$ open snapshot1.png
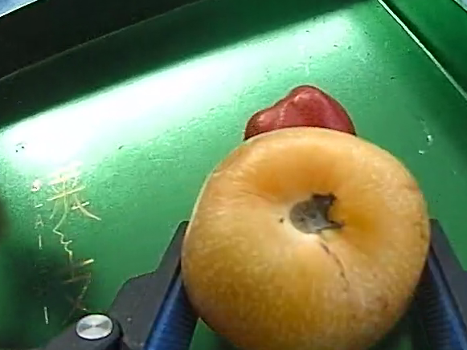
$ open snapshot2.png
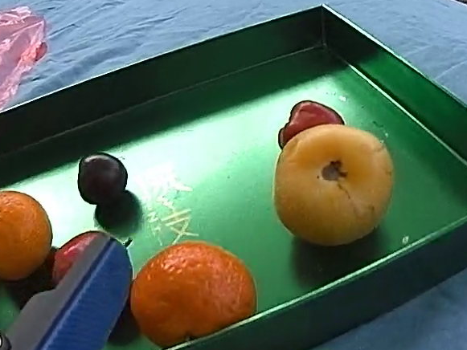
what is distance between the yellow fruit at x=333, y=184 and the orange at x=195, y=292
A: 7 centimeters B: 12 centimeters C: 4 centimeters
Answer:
A
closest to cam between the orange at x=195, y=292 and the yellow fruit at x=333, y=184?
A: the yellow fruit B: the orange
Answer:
B
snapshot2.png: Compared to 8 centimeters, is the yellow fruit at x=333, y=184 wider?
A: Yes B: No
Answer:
B
